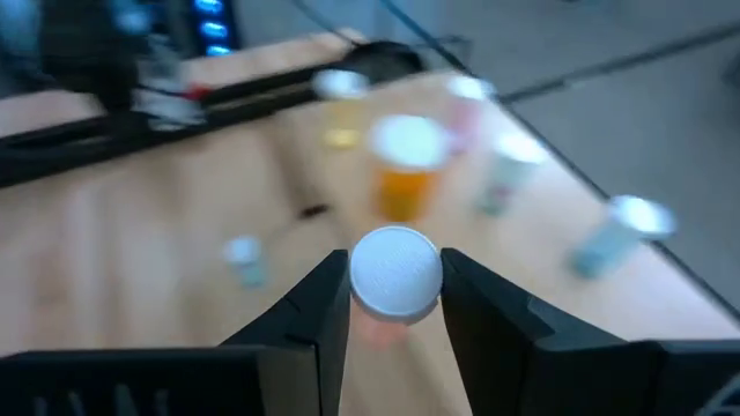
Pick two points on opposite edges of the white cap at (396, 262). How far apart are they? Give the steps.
Actual size ≈ 2.6 cm
Endpoints: (396, 225), (396, 319)
Apparent size = 319 - 225 = 94 px
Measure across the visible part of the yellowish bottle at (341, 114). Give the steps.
Actual size ≈ 6.6 cm
Endpoints: (341, 69), (341, 147)
Apparent size = 147 - 69 = 78 px
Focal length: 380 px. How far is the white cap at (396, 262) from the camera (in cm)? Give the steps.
Depth = focal length × actual size / apparent size = 380 × 2.6 / 94 = 10.5 cm
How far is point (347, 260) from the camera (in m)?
0.098
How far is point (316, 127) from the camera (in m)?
0.548
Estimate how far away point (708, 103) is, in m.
2.057
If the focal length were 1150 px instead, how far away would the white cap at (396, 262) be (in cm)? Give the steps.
Depth = focal length × actual size / apparent size = 1150 × 2.6 / 94 = 31.8 cm
